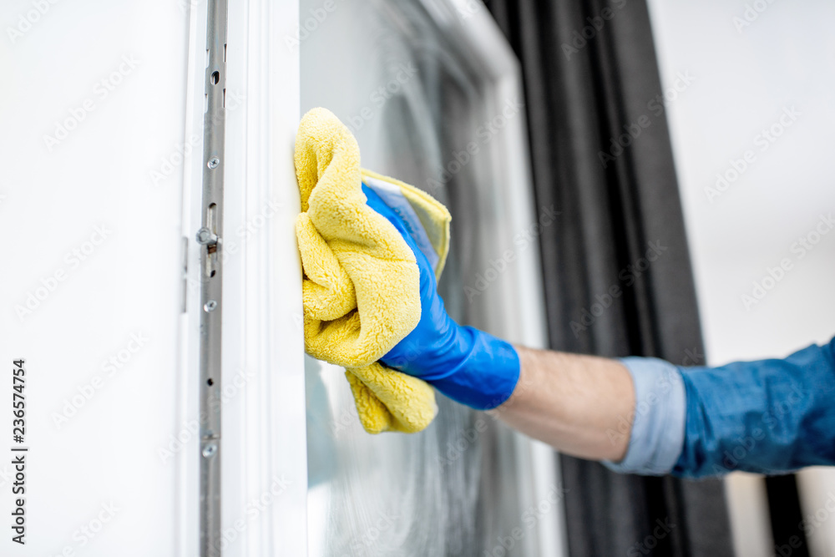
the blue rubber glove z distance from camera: 20 inches
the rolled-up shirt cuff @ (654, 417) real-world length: 5 inches
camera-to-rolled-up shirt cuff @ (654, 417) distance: 26 inches
